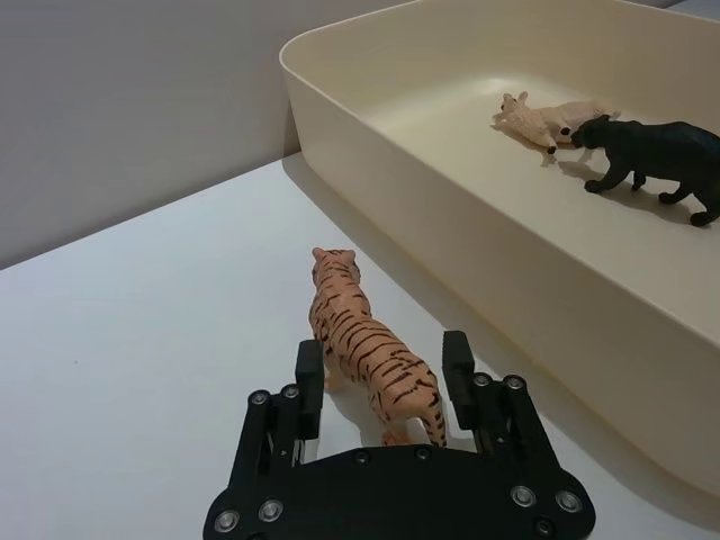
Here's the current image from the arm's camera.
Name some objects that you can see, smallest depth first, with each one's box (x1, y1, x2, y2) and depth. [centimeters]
1. cream plastic bin: [281, 0, 720, 495], 13.5 cm
2. beige animal figurine: [309, 248, 447, 447], 15.9 cm
3. black panther figurine: [572, 115, 720, 227], 23.9 cm
4. beige animal figurine: [494, 91, 620, 154], 30.7 cm

